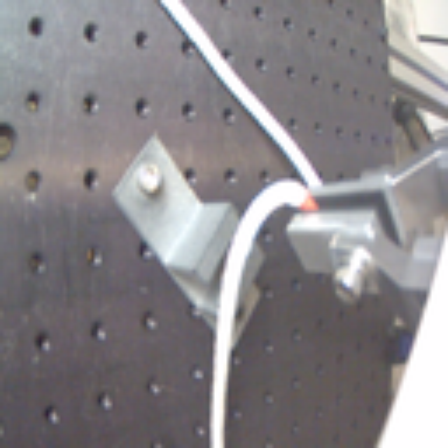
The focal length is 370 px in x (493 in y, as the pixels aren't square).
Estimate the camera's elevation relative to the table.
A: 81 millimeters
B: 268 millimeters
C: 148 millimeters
C: 148 millimeters
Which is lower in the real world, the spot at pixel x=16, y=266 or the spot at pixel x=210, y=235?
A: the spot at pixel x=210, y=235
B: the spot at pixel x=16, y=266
B: the spot at pixel x=16, y=266
